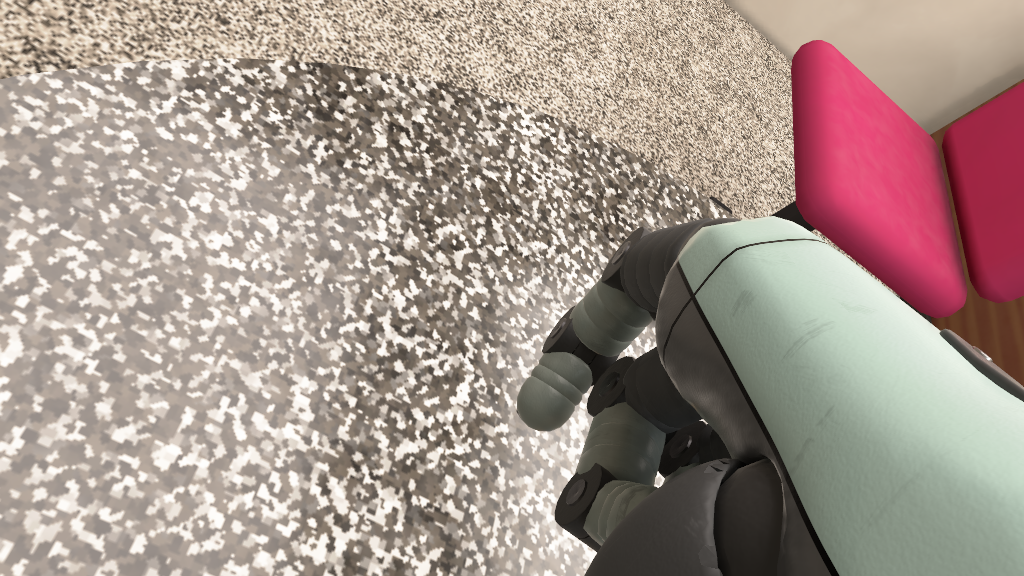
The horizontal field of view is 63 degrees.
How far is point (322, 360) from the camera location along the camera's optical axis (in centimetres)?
42.1

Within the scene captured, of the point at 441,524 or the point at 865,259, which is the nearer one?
the point at 441,524

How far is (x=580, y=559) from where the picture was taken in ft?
1.52

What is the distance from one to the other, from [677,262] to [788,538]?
0.197 feet

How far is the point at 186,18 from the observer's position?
1.43 meters

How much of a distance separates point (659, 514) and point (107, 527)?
0.975ft

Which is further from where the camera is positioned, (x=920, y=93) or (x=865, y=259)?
(x=920, y=93)

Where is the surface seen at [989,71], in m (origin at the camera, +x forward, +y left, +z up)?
(2.849, -1.630, 0.739)

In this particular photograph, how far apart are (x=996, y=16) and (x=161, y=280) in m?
3.02

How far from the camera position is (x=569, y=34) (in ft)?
7.05

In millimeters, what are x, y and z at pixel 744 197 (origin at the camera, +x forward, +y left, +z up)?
(2322, -647, 252)

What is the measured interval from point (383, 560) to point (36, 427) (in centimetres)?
16.0

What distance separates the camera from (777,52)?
9.576ft

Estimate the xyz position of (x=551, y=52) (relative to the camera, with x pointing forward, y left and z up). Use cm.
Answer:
(206.2, -9.8, 58.2)

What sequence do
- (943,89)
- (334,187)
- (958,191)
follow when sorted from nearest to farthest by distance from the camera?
(334,187), (958,191), (943,89)

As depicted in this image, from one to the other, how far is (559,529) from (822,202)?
117.0 centimetres

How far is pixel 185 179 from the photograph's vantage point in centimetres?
42.0

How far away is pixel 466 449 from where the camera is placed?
0.45m

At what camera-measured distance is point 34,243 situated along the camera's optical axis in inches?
14.22

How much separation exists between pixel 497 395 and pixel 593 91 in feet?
5.66

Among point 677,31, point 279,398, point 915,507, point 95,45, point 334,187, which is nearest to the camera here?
point 915,507

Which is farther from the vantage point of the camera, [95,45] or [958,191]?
[958,191]

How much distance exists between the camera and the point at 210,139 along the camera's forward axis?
0.44 metres
